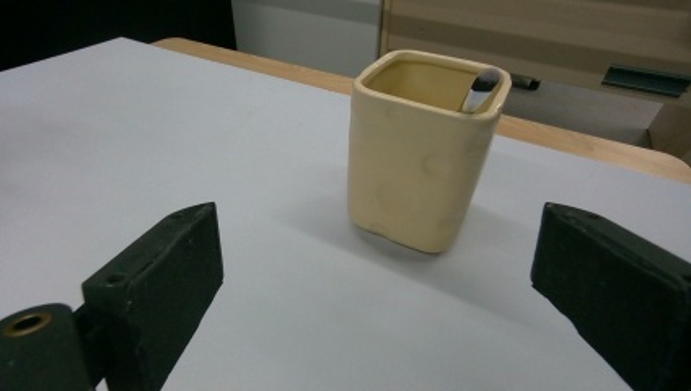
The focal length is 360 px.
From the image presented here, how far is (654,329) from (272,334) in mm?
174

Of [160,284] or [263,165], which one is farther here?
[263,165]

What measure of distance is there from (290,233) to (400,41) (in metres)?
1.356

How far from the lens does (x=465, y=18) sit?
124.9 cm

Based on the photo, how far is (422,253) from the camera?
245 millimetres

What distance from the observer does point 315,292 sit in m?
0.219

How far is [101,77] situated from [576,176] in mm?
565

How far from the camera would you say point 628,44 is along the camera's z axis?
1.066 metres

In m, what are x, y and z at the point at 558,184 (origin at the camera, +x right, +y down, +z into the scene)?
(0.187, -0.009, 0.308)

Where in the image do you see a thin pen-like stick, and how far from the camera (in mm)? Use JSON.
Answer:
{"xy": [483, 88], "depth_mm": 154}

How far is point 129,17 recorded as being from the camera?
1.103 metres

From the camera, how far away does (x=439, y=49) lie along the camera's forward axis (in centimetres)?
136.1

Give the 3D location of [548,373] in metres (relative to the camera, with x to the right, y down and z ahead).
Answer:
(0.106, 0.094, 0.184)

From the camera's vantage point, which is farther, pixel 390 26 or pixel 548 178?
pixel 390 26

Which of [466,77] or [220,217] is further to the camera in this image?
[220,217]

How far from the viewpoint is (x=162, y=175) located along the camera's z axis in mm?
307

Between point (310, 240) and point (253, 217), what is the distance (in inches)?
1.97

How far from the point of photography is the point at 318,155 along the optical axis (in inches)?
13.15
